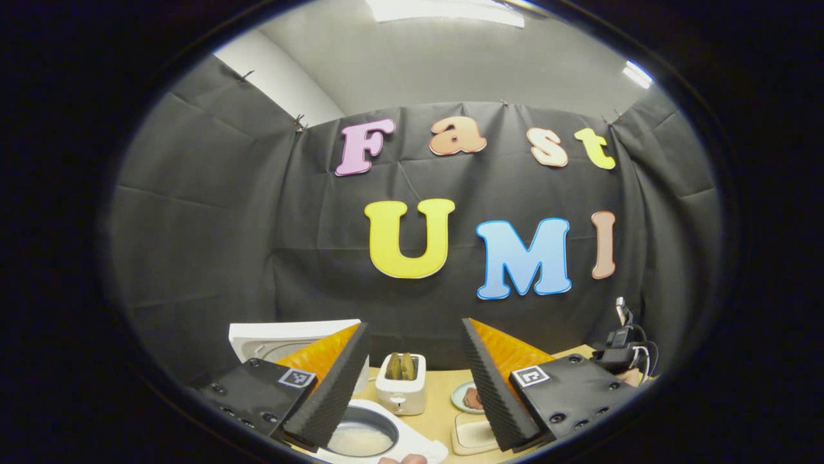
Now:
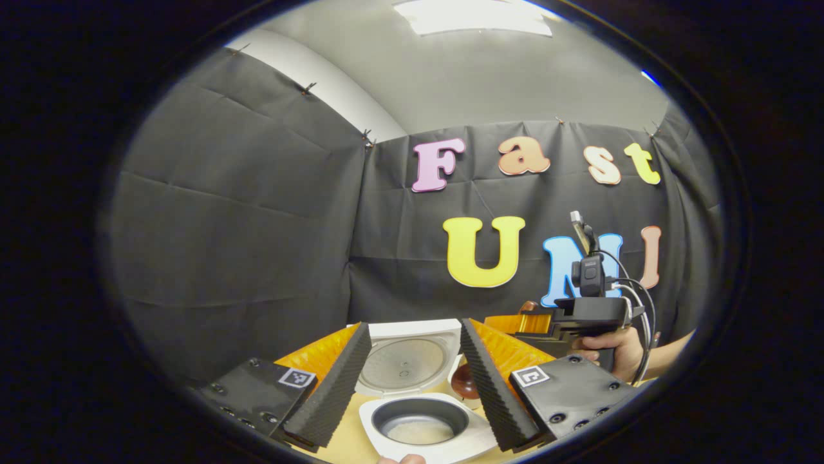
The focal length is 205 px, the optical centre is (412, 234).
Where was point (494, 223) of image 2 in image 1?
[420, 206]
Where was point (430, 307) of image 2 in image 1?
[356, 300]
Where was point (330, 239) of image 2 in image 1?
[251, 231]
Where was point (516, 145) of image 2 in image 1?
[451, 125]
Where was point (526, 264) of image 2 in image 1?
[457, 252]
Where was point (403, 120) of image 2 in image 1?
[346, 105]
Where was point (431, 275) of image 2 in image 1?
[354, 266]
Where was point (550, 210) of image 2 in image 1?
[485, 192]
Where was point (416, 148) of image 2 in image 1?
[344, 130]
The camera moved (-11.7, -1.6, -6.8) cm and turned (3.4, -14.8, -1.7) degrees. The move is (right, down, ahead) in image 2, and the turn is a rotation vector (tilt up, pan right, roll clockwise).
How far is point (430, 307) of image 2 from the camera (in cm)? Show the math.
Same point in image 1: (356, 300)
Lens distortion: too large to triangulate
Depth ≈ 86.5 cm
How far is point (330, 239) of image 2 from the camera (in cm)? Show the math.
Same point in image 1: (251, 231)
Lens distortion: too large to triangulate
Depth ≈ 95.4 cm
